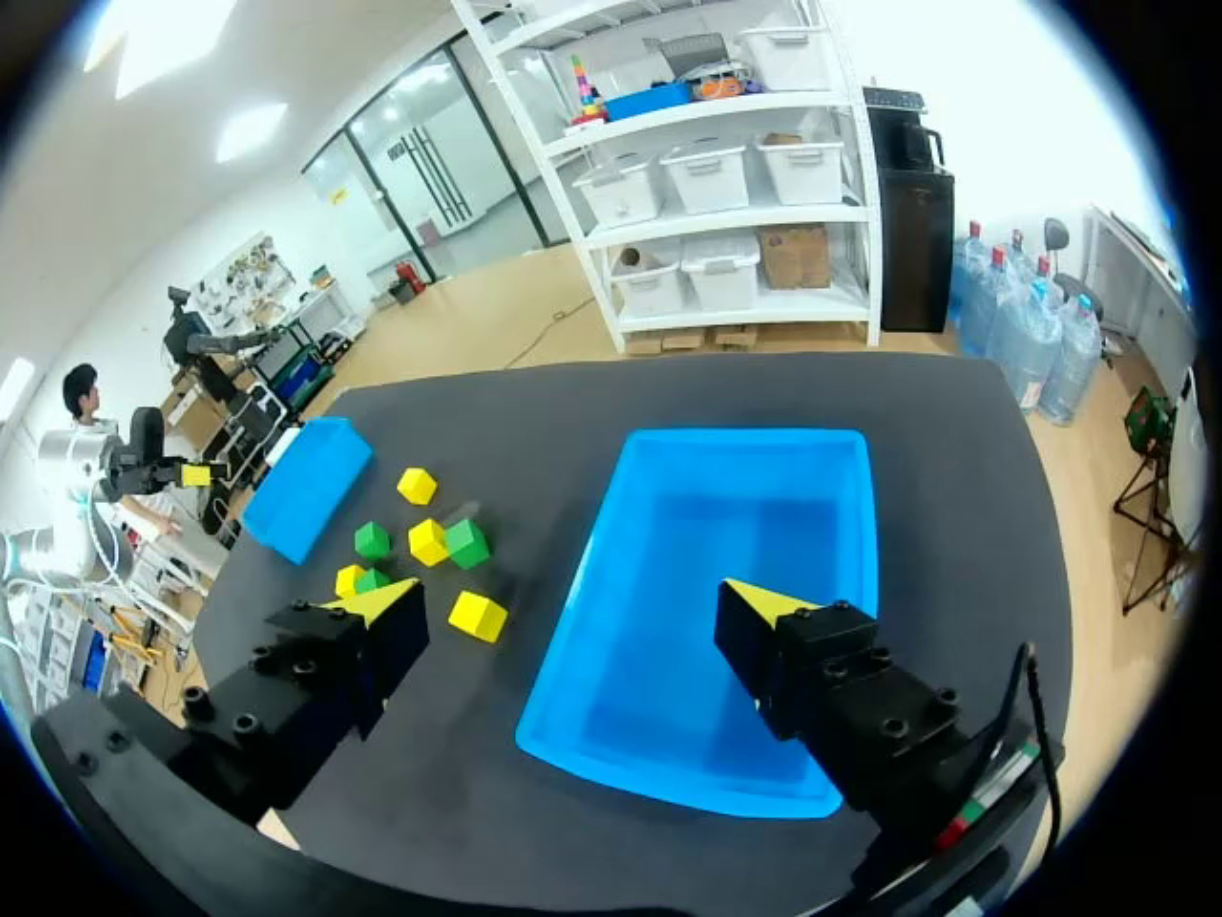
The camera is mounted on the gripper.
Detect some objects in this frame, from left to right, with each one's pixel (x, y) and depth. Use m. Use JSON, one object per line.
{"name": "blue plastic bin", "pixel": [304, 488], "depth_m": 0.458}
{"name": "yellow block", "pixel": [346, 579], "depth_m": 0.367}
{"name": "yellow block", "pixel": [371, 604], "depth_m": 0.084}
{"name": "green block", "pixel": [373, 543], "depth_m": 0.397}
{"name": "yellow block", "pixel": [415, 486], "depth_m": 0.432}
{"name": "yellow block", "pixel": [426, 539], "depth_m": 0.365}
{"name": "green block", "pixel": [466, 543], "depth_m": 0.344}
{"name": "yellow block", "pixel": [478, 616], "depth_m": 0.286}
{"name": "white plastic bin", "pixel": [623, 191], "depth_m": 1.244}
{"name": "blue plastic bin", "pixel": [634, 692], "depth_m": 0.233}
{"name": "white plastic bin", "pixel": [652, 287], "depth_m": 1.496}
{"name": "white plastic bin", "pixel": [707, 174], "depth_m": 1.076}
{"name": "white plastic bin", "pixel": [722, 270], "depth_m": 1.324}
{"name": "brown cardboard box", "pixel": [793, 256], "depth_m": 1.271}
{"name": "white plastic bin", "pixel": [804, 172], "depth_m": 0.925}

